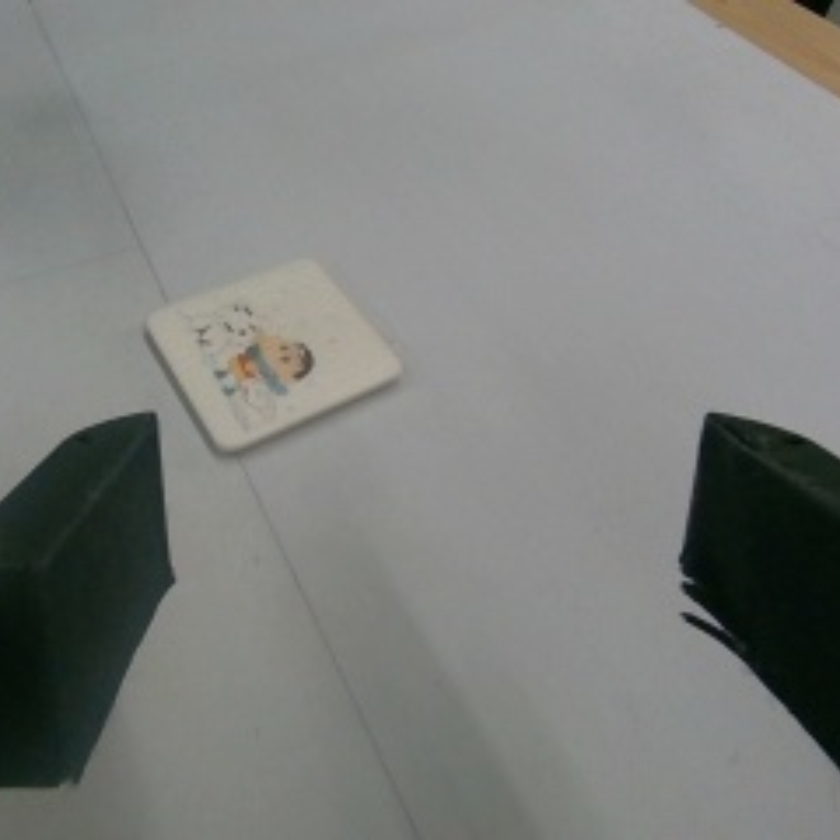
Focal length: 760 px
breadth of the white square card: 0.056 m
the white square card z distance from camera: 0.216 m
